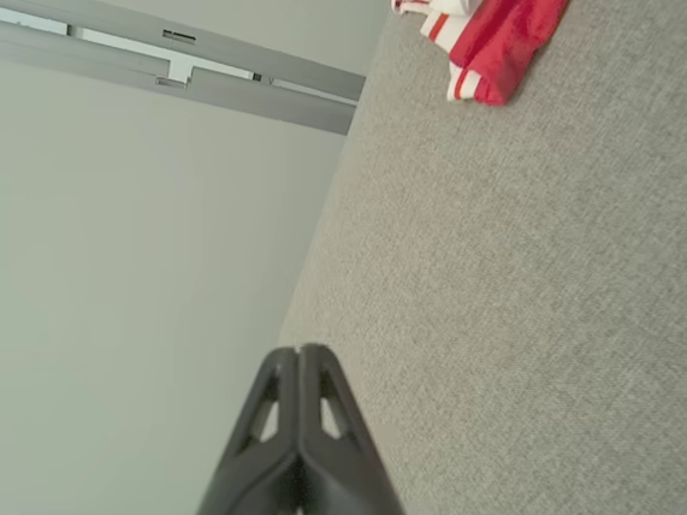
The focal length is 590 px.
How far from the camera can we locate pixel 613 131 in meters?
0.20

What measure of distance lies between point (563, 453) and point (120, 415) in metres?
0.86

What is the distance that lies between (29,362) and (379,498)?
888 millimetres

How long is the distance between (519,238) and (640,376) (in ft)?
0.23

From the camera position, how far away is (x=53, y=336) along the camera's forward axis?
2.651ft

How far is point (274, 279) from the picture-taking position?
85.1 centimetres

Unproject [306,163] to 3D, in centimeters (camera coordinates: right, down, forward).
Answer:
(-4.7, -11.9, 77.6)

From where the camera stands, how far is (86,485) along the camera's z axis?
0.97 metres

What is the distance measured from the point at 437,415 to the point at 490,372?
0.04 m

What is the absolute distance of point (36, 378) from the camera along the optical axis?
83.6cm

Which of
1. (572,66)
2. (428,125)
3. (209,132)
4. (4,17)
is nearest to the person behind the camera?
(572,66)

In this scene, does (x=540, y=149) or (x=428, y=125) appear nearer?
(x=540, y=149)

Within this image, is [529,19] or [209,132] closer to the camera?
[529,19]

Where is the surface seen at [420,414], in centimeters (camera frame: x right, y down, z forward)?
(3.4, 7.0, 26.4)

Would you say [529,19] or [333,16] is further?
[333,16]

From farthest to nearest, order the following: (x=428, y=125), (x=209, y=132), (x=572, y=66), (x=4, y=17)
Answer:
(x=209, y=132), (x=4, y=17), (x=428, y=125), (x=572, y=66)

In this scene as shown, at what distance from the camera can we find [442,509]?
238mm

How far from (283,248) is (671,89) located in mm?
672

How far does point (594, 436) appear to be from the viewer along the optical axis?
0.598 feet

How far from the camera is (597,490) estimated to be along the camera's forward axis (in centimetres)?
17.8

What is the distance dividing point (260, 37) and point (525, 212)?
0.54 meters

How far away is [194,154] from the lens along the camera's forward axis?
736mm

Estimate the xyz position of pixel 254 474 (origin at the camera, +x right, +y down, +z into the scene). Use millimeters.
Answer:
(-11, 28, 74)
